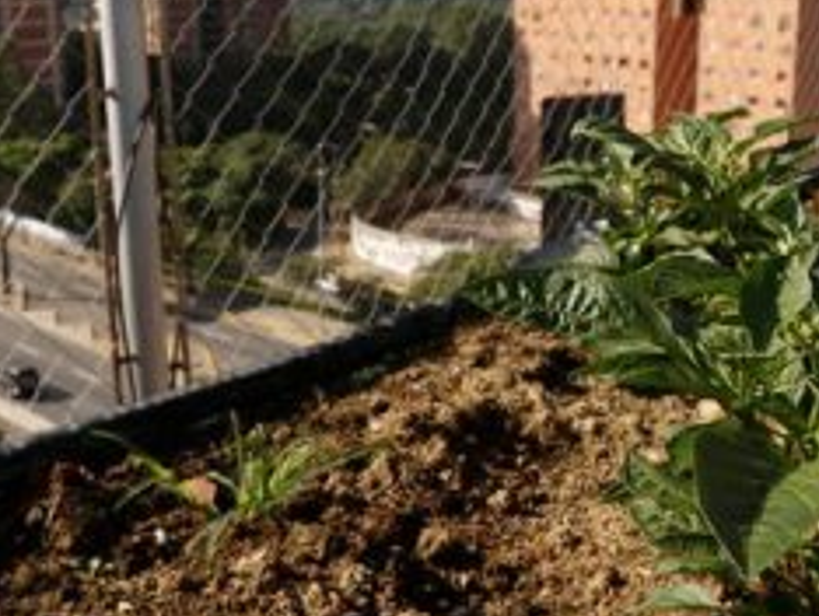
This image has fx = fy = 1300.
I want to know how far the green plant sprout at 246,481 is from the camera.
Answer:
82.0 cm.
